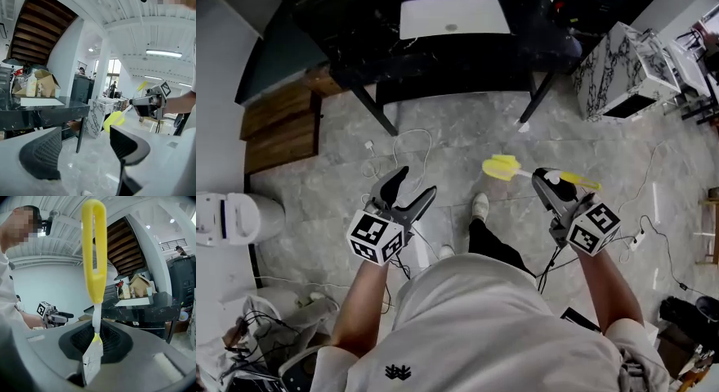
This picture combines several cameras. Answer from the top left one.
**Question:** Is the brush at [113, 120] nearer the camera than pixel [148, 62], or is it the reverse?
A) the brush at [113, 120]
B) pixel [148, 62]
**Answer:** A

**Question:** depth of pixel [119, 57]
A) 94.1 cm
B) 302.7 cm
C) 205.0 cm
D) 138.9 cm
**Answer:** B

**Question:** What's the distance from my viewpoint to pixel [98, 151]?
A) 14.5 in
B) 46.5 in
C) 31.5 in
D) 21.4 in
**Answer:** B

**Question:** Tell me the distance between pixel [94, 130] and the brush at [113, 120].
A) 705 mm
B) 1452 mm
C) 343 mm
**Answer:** B

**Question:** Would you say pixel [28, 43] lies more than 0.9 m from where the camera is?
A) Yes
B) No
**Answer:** A

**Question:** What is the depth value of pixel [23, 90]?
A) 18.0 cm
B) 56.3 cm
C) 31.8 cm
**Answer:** B

